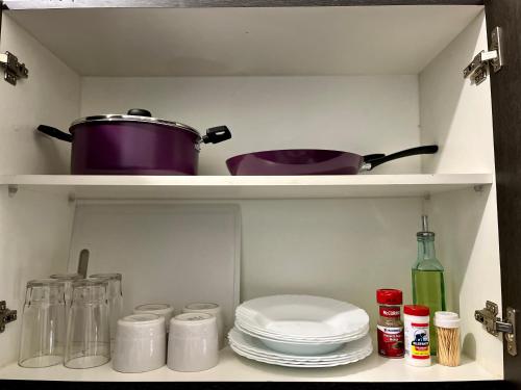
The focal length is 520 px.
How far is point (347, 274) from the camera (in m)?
1.117
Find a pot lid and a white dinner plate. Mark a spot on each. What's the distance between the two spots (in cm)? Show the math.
Pot lid: at (135, 118), depth ≈ 90.1 cm
White dinner plate: at (271, 354), depth ≈ 86.6 cm
Difference in the image plane ≈ 46.0 cm
Depth difference = 90.1 − 86.6 = 3.5 cm
Straight-line distance = √(difference in the image plane² + depth difference²) = √(46.0² + 3.5²) = 46.1 cm
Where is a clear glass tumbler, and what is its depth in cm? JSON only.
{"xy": [43, 325], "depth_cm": 93.6}
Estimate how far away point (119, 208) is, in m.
1.136
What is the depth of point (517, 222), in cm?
80.1
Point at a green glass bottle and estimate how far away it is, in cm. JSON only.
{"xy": [428, 278], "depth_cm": 99.3}
